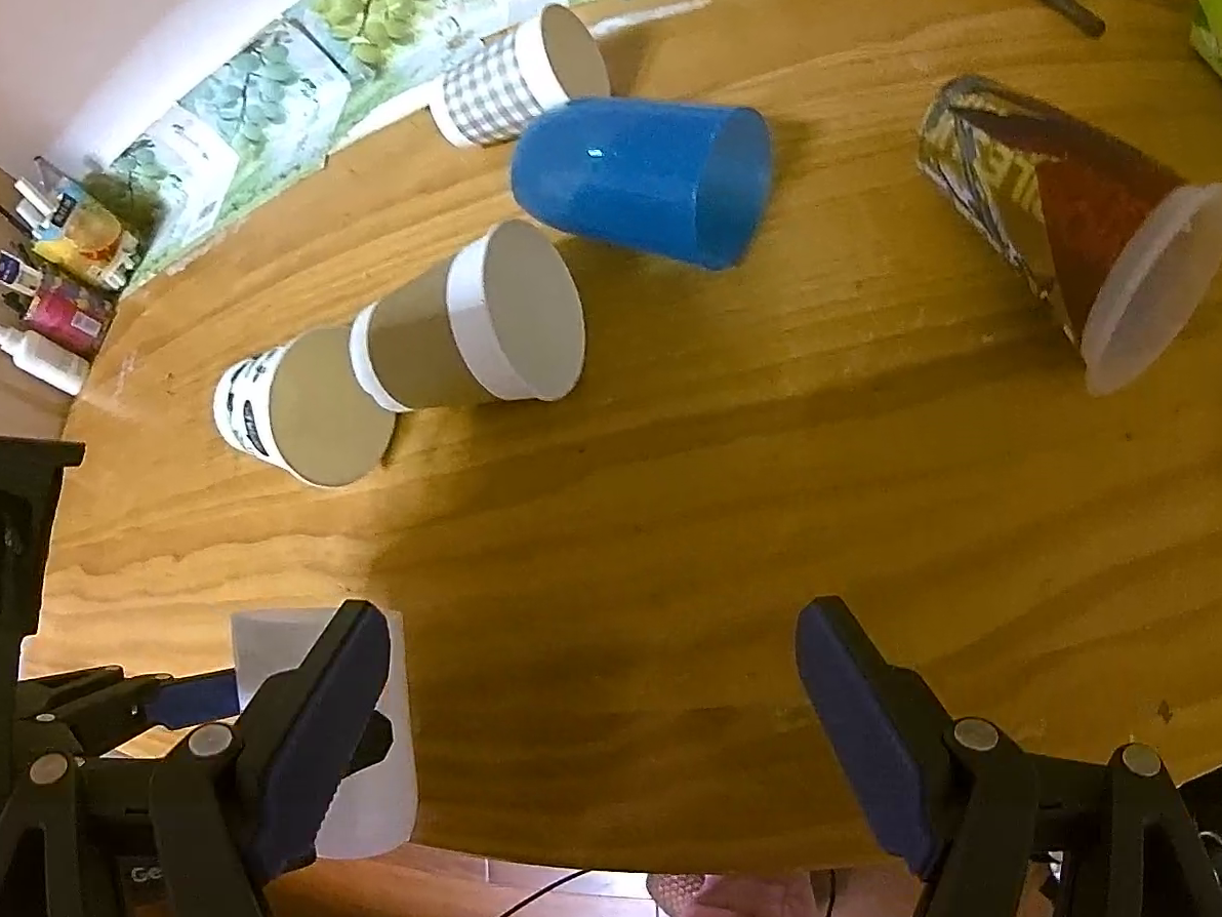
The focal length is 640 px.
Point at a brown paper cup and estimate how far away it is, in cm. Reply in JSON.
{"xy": [485, 326], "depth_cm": 21.3}
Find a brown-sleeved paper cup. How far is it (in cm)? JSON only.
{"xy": [1106, 233], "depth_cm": 13.0}
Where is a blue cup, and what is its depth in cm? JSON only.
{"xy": [656, 177], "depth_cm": 22.1}
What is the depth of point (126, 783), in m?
0.062
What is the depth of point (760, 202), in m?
0.251
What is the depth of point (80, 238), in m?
0.472
